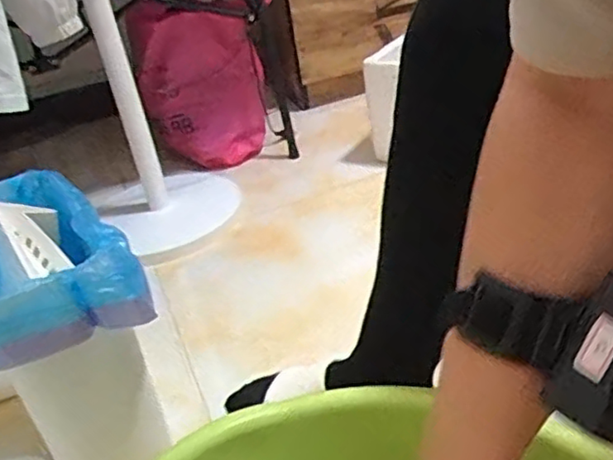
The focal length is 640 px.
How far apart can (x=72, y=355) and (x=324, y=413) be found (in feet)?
0.765

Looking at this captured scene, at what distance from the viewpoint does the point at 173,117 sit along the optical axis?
1.307 m

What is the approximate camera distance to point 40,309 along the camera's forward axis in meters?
0.555

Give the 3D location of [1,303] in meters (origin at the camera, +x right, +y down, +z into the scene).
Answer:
(-0.250, 0.060, 0.543)

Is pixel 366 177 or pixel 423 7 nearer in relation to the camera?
pixel 423 7

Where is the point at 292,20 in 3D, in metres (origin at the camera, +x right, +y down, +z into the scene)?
(-0.031, -0.466, 1.415)

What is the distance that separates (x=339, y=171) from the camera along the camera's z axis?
3.959 ft

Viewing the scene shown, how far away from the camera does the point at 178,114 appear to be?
1.313 meters

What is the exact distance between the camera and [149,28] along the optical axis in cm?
118.9

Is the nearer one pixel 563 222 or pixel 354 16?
pixel 563 222

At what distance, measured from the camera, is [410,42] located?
481 millimetres

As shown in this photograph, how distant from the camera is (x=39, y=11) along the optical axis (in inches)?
32.81

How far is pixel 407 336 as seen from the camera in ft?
1.981

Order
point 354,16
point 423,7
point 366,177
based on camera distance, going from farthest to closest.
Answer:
point 354,16 → point 366,177 → point 423,7

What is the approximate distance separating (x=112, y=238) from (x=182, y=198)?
0.618 m

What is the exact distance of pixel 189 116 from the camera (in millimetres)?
1345

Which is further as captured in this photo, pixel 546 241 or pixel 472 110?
pixel 472 110

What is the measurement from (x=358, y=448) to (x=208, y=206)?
2.466 feet

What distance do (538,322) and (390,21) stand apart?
50.96 inches

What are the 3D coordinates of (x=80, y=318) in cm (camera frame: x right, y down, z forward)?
(-19.4, 7.6, 56.8)

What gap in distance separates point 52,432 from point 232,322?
31.3cm

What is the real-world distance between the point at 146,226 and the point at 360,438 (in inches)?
27.93

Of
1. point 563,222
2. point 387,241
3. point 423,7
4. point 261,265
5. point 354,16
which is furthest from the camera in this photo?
point 354,16
